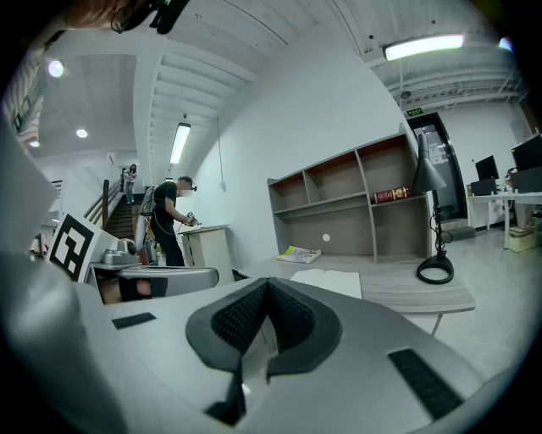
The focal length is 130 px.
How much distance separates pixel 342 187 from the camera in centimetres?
70.7

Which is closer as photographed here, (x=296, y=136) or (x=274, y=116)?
(x=296, y=136)

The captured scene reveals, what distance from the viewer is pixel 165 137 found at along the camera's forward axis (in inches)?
78.39

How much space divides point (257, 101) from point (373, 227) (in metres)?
1.66

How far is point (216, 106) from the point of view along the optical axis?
1708mm

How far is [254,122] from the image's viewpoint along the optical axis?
1250mm

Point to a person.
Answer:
(169, 221)

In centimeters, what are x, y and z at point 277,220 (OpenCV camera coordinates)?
(5.6, 4.8, 96.8)

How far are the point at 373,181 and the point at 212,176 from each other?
222.7 cm

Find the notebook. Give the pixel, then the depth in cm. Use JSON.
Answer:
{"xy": [329, 280], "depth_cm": 46.2}

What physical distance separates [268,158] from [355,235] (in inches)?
37.59

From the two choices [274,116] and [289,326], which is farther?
[274,116]

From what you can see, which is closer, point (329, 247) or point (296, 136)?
point (329, 247)

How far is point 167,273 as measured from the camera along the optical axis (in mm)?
91

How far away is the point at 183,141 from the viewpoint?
5.864 ft

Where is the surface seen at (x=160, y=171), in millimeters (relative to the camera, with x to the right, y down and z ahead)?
(-3303, -1294, 3078)

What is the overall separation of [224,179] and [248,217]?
76.7cm

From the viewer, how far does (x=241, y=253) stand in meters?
1.61

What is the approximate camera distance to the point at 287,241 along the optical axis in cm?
100.7
